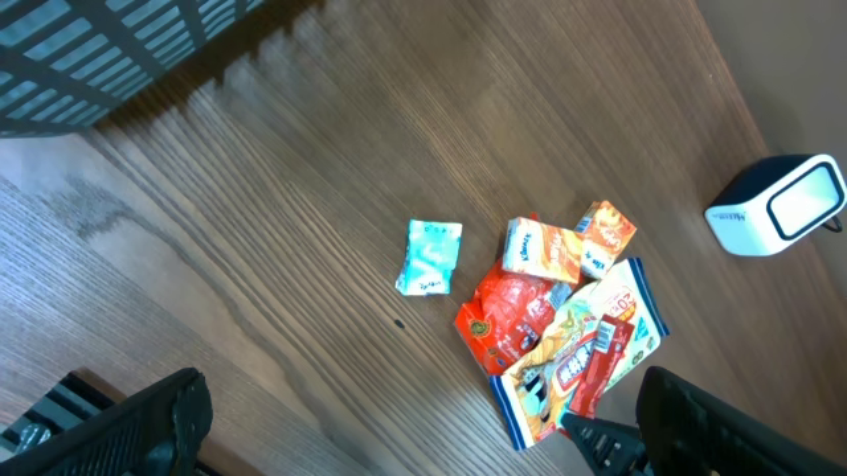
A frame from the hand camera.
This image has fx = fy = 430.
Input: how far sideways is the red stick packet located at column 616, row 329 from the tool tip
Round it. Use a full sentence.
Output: Lining my fingers up with the red stick packet located at column 616, row 329 takes a sideways move of 21 centimeters to the right.
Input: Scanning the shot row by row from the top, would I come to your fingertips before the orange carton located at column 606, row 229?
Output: No.
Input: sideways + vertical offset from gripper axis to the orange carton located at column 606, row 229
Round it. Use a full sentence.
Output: To center the orange carton located at column 606, row 229 on the tool axis, the gripper moves 20 centimeters to the right and 12 centimeters down.
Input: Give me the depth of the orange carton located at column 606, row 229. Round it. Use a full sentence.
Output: The orange carton located at column 606, row 229 is at a depth of 47 centimeters.
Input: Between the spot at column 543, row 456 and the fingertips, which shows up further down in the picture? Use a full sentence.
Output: In the picture, the spot at column 543, row 456 appears further down.
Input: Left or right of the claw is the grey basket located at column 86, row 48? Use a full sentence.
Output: The grey basket located at column 86, row 48 is positioned to the gripper's left.
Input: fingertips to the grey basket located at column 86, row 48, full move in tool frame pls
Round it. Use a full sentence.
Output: In the end effector's own frame, reaching the grey basket located at column 86, row 48 takes a move of 16 centimeters to the left, 7 centimeters up and 15 centimeters forward.
